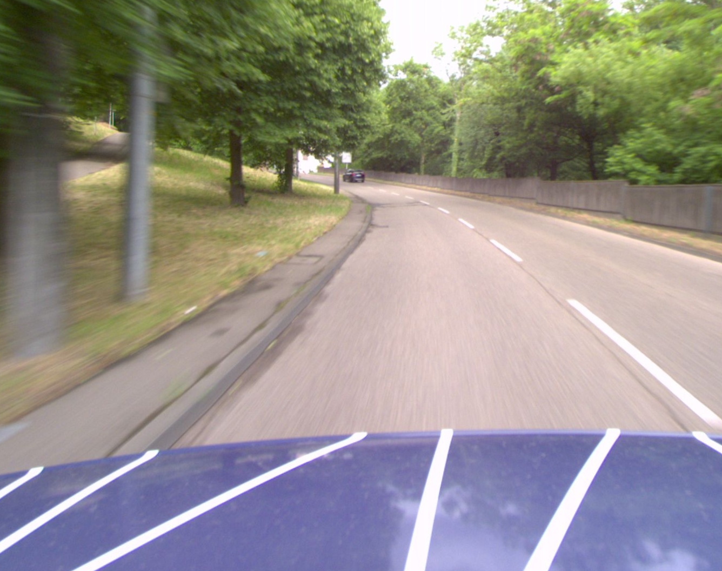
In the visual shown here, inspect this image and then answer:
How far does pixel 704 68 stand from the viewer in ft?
39.3

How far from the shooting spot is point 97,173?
78.9 ft

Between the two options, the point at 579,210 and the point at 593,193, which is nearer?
the point at 593,193

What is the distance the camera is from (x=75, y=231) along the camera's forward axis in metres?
12.0

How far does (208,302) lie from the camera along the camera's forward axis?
22.2 feet

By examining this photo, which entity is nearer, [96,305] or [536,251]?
[96,305]

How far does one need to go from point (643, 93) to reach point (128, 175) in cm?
1472

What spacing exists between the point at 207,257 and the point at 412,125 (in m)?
53.6

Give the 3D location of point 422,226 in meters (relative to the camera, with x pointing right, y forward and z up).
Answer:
(2.10, 16.34, 1.95)

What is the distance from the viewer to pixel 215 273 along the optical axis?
8388 millimetres

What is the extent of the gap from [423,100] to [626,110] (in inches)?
1658

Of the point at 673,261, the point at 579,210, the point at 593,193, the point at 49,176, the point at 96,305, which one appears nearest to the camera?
the point at 49,176

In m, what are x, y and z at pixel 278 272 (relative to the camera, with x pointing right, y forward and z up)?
(-1.33, 8.88, 0.26)

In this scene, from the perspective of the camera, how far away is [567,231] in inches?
548

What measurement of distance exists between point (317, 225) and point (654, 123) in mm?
11002

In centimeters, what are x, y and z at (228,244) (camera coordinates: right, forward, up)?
(-279, 1146, 96)

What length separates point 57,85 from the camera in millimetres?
3413

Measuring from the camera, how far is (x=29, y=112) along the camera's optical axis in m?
3.47

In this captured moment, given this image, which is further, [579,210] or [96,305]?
[579,210]

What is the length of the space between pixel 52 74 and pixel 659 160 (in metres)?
15.3

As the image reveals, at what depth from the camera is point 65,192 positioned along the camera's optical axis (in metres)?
17.3

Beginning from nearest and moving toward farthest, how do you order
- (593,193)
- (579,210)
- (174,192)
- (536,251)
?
(536,251) → (593,193) → (579,210) → (174,192)

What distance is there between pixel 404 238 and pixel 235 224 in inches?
185
